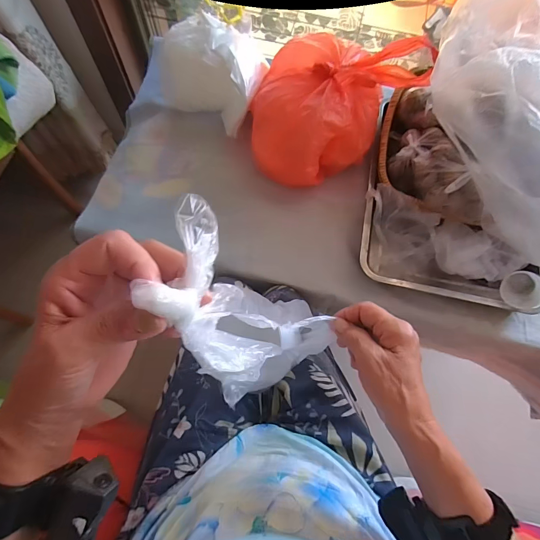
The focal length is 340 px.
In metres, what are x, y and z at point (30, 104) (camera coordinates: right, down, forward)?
(-0.497, -0.343, 0.700)

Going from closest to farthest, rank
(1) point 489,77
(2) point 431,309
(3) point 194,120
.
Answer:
(1) point 489,77
(2) point 431,309
(3) point 194,120

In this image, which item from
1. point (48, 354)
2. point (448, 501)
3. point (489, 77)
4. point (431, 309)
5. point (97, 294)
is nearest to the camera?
point (48, 354)

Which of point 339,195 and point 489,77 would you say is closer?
point 489,77

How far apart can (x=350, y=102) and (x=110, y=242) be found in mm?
534

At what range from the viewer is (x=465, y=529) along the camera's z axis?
268 millimetres

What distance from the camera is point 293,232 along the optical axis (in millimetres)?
640

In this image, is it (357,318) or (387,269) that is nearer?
(357,318)

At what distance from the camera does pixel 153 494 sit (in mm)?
391

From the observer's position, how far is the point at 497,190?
507mm

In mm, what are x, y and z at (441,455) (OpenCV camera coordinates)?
(140, 152, 275)

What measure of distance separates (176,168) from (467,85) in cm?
51.8

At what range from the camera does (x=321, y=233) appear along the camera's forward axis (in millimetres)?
641

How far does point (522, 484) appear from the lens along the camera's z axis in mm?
1130

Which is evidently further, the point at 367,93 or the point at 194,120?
the point at 194,120

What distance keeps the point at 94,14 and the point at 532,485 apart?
1.83 meters

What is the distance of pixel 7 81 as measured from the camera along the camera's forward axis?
64.5 cm

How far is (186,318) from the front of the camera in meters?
0.20

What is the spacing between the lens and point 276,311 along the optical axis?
444mm

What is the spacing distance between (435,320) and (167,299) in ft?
1.88

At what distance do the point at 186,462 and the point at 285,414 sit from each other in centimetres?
14.1

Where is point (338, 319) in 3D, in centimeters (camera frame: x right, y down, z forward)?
(7.1, 5.1, 35.0)

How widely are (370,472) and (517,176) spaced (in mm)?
449
